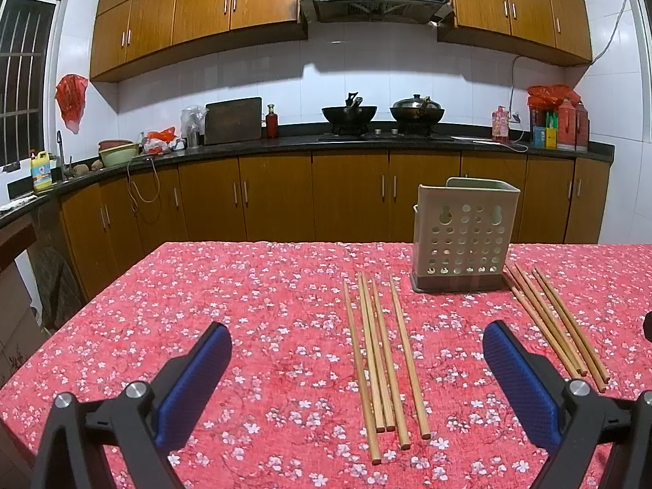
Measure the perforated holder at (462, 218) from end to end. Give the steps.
Actual size ≈ 15.5 cm
Endpoints: (462, 292), (468, 178)
Size in the image = sqrt((468 - 462)^2 + (292 - 178)^2) = 114 px
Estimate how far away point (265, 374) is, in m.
0.253
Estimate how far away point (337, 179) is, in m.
1.466
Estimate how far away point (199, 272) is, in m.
0.439
